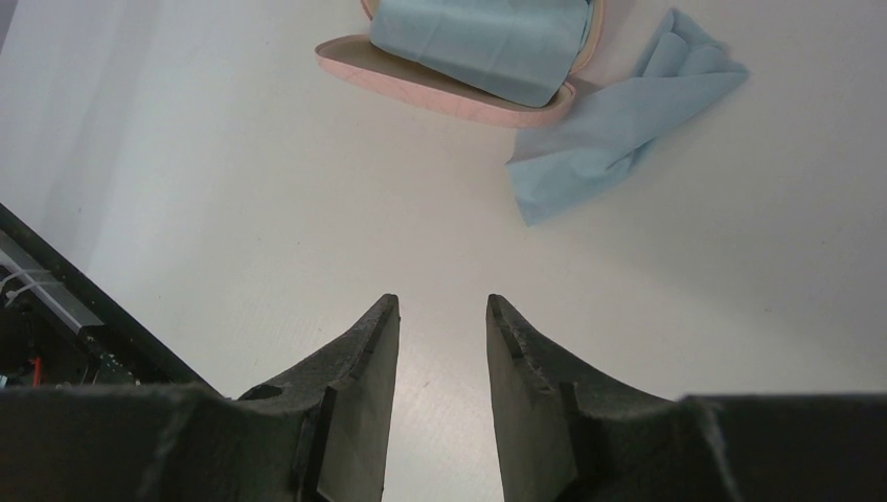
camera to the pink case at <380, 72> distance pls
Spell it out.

ten inches

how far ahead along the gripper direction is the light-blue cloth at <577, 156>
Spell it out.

four inches

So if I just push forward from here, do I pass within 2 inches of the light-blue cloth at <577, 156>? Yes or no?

no

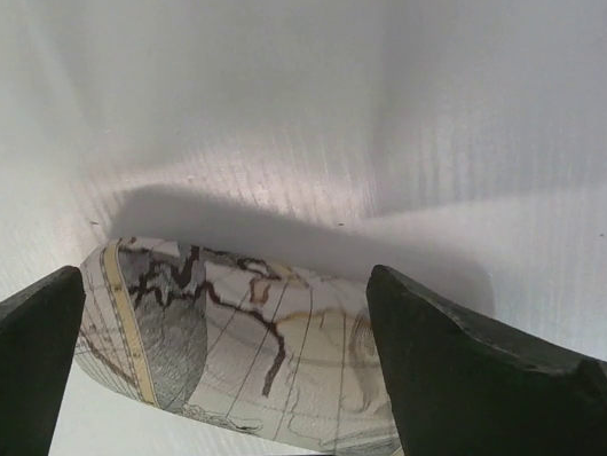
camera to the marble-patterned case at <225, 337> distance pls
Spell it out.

six inches

